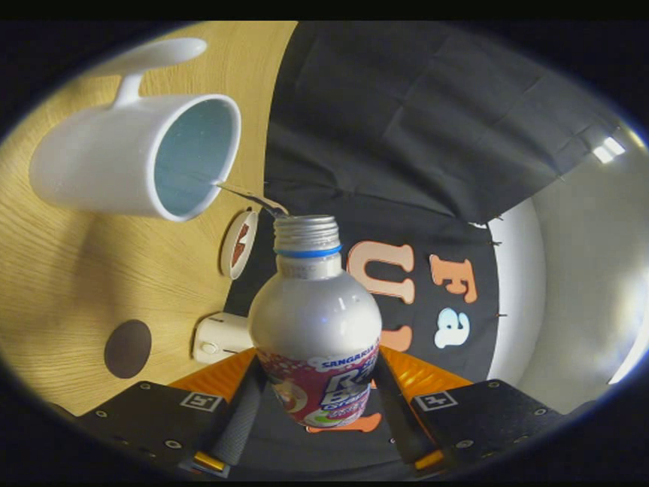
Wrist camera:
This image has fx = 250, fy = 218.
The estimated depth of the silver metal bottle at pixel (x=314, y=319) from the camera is 91 mm.
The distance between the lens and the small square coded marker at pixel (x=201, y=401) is 64 mm.
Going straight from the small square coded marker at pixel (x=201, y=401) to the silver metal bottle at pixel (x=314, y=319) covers 59 mm.
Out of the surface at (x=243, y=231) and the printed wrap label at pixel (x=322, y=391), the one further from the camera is the surface at (x=243, y=231).
